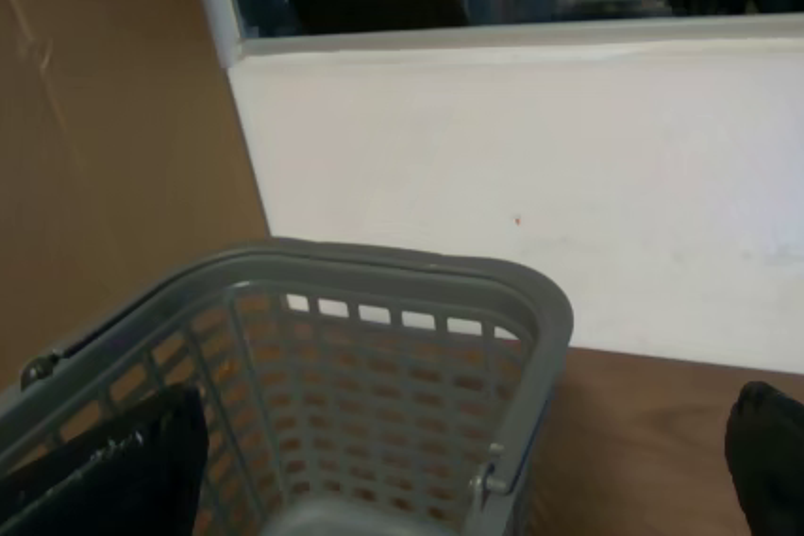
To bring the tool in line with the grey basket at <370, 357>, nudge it left.
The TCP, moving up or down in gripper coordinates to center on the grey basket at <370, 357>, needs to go 23 cm down.
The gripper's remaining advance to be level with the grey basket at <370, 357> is 28 cm.
